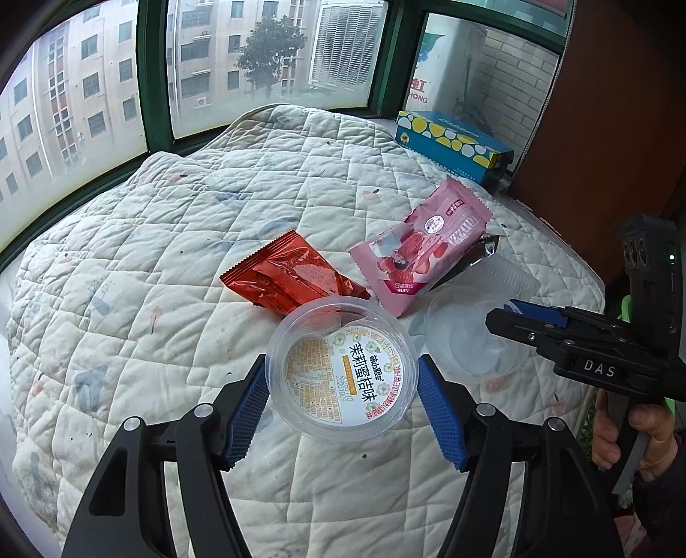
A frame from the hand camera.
- What is the depth value of the blue tissue box seen at (454, 145), in centimeters? Digits only.
= 40.5
- Do you think the printed label seen at (343, 373) or the white quilted cover seen at (214, 206) is closer to the camera?
= printed label
- What depth would a depth sensor at the camera report for the spot at pixel (491, 415), in centimeters? Digits only.
= 6.6
- How much deeper does the spot at pixel (358, 107) sit in the image than the red foil wrapper seen at (291, 277), in centimeters? Digits only.
= 44.2
